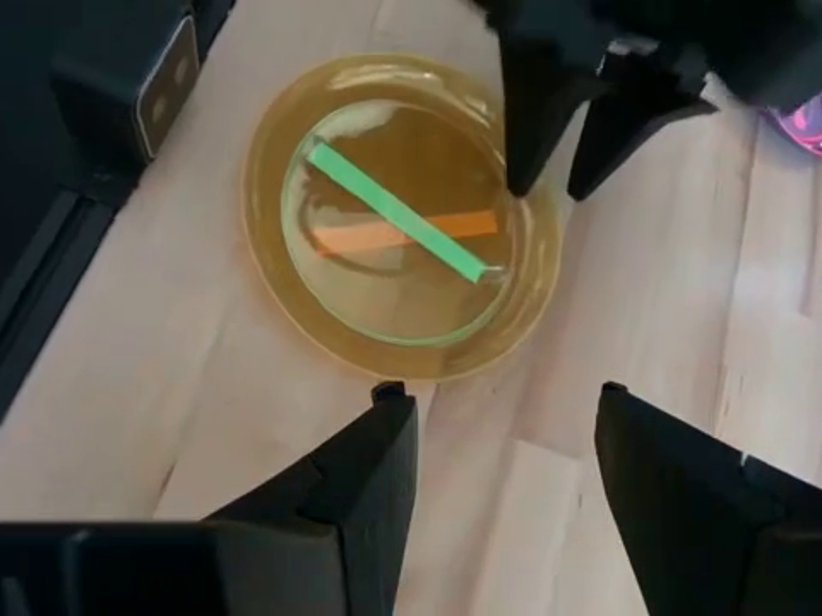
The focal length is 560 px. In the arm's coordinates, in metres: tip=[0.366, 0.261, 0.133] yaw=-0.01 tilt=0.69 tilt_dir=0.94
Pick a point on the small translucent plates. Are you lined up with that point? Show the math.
Small translucent plates: at (406, 295)
Going straight down, the gripper lands at: (336, 412)
Offset right in the picture ~ 0.031 m
Offset up in the picture ~ 0.055 m
Picture right, in the arm's axes = (cos(yaw), sin(yaw)) = (cos(-0.01), sin(-0.01)) = (1.000, -0.010)
Picture up, in the arm's axes = (-sin(yaw), cos(yaw)) = (0.010, 1.000)
Move = offset right * picture right + offset up * picture up = 0.031 * (1.000, -0.010) + 0.055 * (0.010, 1.000) = (0.032, 0.055) m
New position = tip + move = (0.366, 0.261) + (0.032, 0.055) = (0.398, 0.316) m
Length of the move = sqrt(0.032**2 + 0.055**2) = 0.064 m
Lined up (within 0.02 m)? 0.064 >= 0.02, so no
